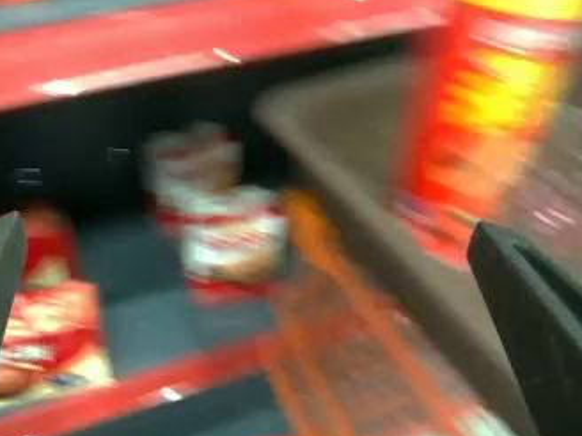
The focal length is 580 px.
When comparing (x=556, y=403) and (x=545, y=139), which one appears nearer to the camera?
(x=556, y=403)

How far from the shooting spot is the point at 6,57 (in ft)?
0.989

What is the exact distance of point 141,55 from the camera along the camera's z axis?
1.104 ft

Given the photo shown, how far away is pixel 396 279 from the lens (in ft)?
1.156

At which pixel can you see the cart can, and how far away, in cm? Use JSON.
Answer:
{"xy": [504, 66], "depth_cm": 29.9}

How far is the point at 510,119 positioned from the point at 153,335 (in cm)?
42.1

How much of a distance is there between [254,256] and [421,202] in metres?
0.282

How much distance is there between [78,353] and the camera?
53.0 cm

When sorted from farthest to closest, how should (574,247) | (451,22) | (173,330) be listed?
(173,330), (574,247), (451,22)

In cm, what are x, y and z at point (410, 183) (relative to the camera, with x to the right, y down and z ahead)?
(7.3, -2.1, 37.0)

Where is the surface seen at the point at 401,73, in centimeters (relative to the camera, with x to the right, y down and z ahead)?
(7.9, -10.4, 43.7)

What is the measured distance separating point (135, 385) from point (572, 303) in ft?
1.714

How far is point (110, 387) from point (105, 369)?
0.022m

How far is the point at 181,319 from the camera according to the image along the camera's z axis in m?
0.618

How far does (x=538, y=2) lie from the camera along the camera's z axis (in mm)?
277

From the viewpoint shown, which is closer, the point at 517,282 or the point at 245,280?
the point at 517,282

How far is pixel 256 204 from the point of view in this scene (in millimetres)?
598

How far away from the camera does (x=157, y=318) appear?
61.5cm
